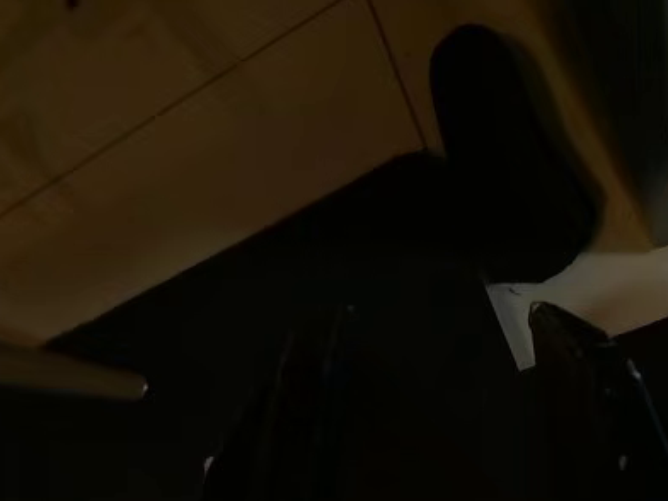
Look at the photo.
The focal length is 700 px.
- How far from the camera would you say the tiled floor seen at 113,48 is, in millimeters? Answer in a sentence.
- The range from the camera to the tiled floor seen at 113,48 is 892 millimeters.
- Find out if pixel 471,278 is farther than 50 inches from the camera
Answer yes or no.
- No
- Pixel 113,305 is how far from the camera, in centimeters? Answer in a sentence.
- In this image, the depth of pixel 113,305 is roughly 81.7 centimeters.
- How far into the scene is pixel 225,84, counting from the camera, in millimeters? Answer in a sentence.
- The camera sees pixel 225,84 at a depth of 780 millimeters.
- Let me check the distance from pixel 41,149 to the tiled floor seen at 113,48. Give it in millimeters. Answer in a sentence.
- The distance from pixel 41,149 to the tiled floor seen at 113,48 is 160 millimeters.
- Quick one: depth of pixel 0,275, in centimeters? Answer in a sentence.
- Measured from the camera, pixel 0,275 is 92.8 centimeters away.
